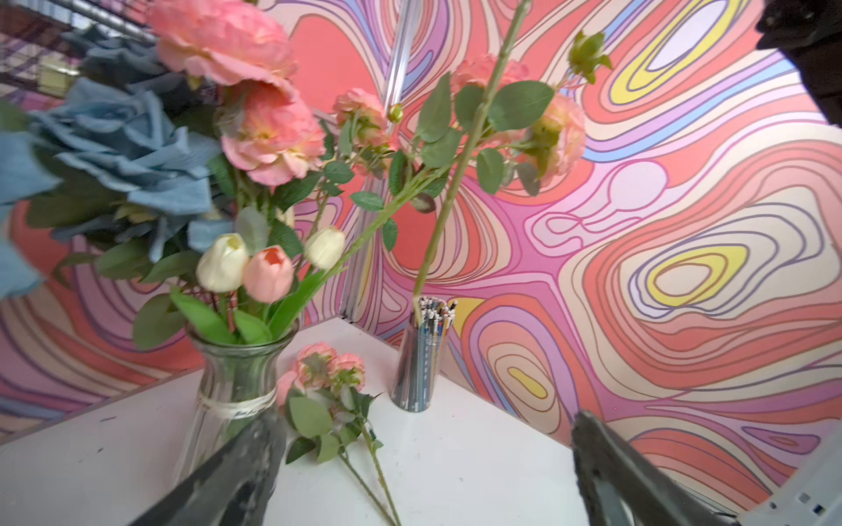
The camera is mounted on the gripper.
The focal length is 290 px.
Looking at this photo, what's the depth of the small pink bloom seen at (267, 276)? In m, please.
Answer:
about 0.213 m
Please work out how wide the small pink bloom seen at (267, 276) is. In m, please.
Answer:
about 0.040 m
